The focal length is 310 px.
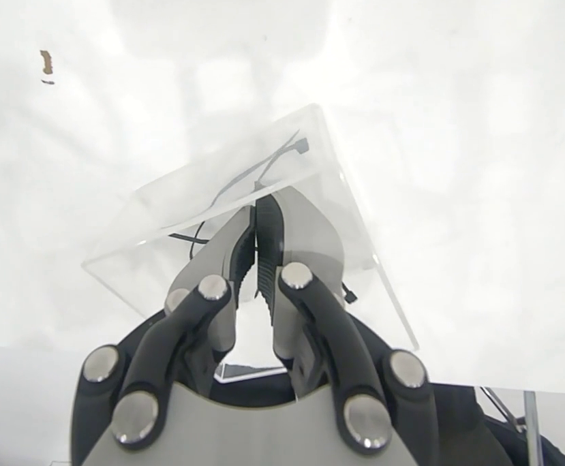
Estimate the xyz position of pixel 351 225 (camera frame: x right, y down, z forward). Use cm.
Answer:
(3.1, -0.4, 14.6)

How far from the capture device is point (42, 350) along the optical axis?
23.5 cm

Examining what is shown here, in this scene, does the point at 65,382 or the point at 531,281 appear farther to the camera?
the point at 65,382

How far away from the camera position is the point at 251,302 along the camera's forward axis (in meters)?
0.187

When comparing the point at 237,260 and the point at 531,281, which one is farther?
the point at 531,281

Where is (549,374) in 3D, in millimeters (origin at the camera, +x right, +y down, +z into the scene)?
(177, 92, 233)

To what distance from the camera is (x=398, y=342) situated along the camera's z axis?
21.4 cm

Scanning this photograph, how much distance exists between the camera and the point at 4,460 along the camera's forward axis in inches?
131.61

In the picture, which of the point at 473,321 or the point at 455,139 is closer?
the point at 455,139

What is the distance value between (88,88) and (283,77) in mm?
73

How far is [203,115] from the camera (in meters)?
0.109

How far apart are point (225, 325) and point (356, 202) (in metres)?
0.080

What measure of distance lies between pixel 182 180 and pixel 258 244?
4.7cm

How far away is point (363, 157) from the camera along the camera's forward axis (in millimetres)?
122

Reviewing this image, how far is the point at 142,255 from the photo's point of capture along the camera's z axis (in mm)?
162

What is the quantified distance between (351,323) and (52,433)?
145.32 inches

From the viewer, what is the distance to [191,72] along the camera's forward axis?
0.098m
